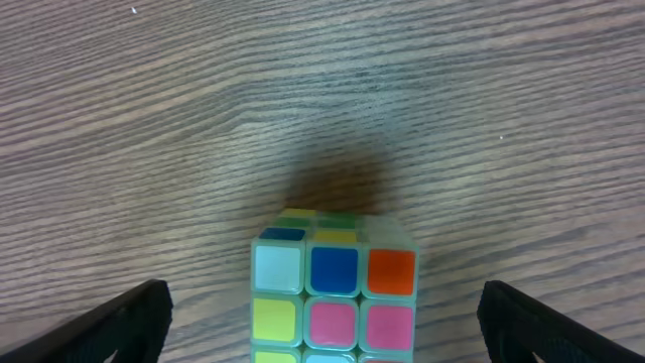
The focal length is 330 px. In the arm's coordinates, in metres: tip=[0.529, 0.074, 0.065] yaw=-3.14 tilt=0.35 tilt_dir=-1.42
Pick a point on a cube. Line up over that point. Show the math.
Cube: pixel (276, 309)
Where the gripper would land: (321, 281)
Gap right in the picture ≈ -0.016 m
Gap up in the picture ≈ -0.010 m
Picture right, in the arm's axes = (cos(yaw), sin(yaw)) = (cos(-3.14), sin(-3.14)) = (-1.000, -0.002)
Picture up, in the arm's axes = (-sin(yaw), cos(yaw)) = (0.002, -1.000)
Move = gap right × picture right + gap up × picture up = -0.016 × (-1.000, -0.002) + (-0.010) × (0.002, -1.000) = (0.016, 0.010) m
Target = tip + move = (0.529, 0.074) + (0.016, 0.010) = (0.545, 0.084) m
Distance to move = √(0.016² + 0.010²) = 0.019 m
Lined up before the move (within 0.02 m)? 0.019 < 0.02, so yes
